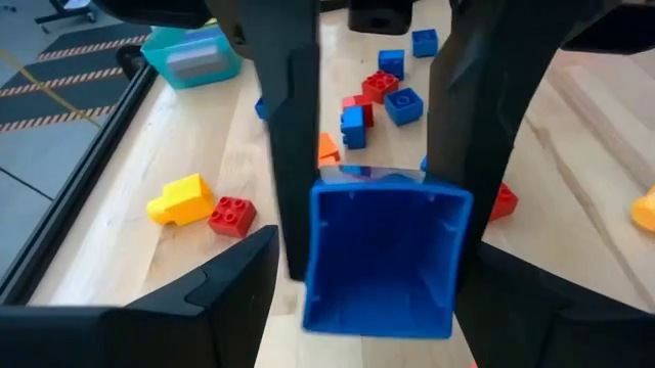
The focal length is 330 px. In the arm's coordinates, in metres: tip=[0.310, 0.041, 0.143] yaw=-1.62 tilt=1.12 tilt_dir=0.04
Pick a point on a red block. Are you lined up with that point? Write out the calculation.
Red block: pixel (232, 215)
Spot straight below the gripper: (360, 244)
Error right in the image ≈ -0.122 m
Error up in the image ≈ 0.126 m
Image right, in the arm's axes = (cos(yaw), sin(yaw)) = (cos(-1.62), sin(-1.62)) = (-0.049, -0.999)
Image up, in the arm's axes = (-sin(yaw), cos(yaw)) = (0.999, -0.049)
Move = error right · image right + error up · image up = -0.122 · (-0.049, -0.999) + 0.126 · (0.999, -0.049) = (0.132, 0.116) m
Goal = tip + move = (0.310, 0.041) + (0.132, 0.116) = (0.442, 0.157) m
Distance to move = √(0.132² + 0.116²) = 0.176 m
Lined up (within 0.02 m)? 0.176 ≥ 0.02, so no
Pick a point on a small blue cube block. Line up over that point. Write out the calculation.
Small blue cube block: pixel (424, 37)
Spot straight below the gripper: (360, 244)
Error right in the image ≈ 0.096 m
Error up in the image ≈ 0.378 m
Image right, in the arm's axes = (cos(yaw), sin(yaw)) = (cos(-1.62), sin(-1.62)) = (-0.049, -0.999)
Image up, in the arm's axes = (-sin(yaw), cos(yaw)) = (0.999, -0.049)
Move = error right · image right + error up · image up = 0.096 · (-0.049, -0.999) + 0.378 · (0.999, -0.049) = (0.373, -0.114) m
Goal = tip + move = (0.310, 0.041) + (0.373, -0.114) = (0.683, -0.073) m
Distance to move = √(0.373² + (-0.114)²) = 0.390 m
Lined up before the move (within 0.02 m)? 0.390 ≥ 0.02, so no
